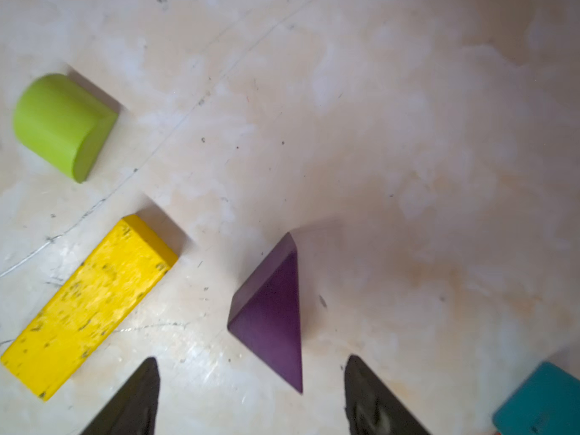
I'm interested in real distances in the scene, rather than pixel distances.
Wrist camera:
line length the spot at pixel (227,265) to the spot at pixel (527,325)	150 mm
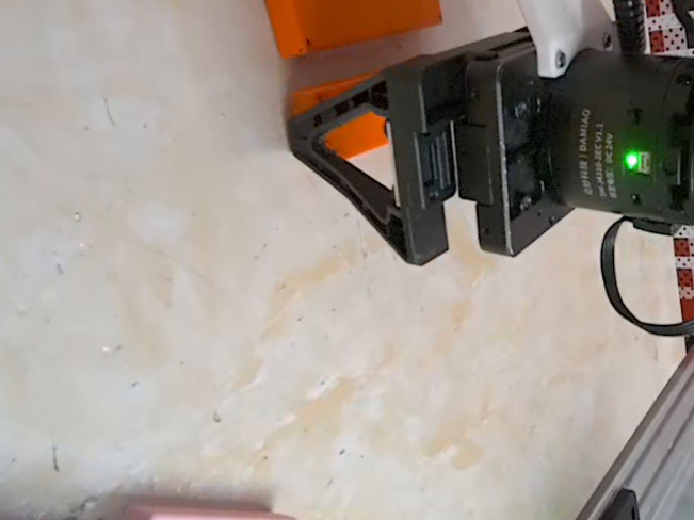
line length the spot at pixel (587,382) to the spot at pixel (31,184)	359 mm
